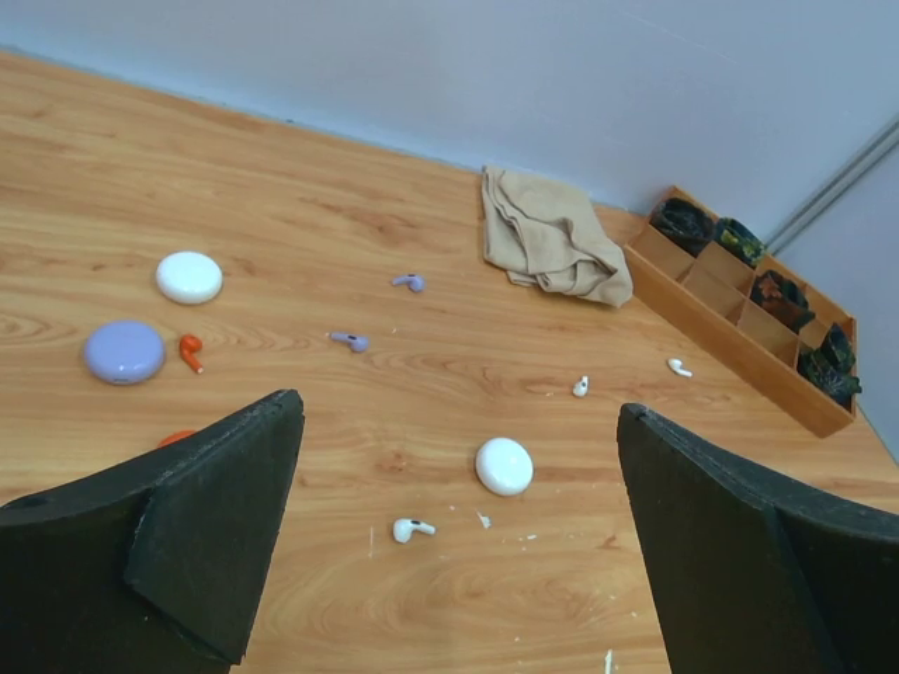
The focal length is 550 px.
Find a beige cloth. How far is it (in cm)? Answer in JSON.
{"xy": [544, 235], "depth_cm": 64.2}
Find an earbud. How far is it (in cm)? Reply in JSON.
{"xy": [188, 344], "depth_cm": 41.7}
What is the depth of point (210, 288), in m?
0.45
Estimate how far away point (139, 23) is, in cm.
56.7
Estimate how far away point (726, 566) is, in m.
0.09
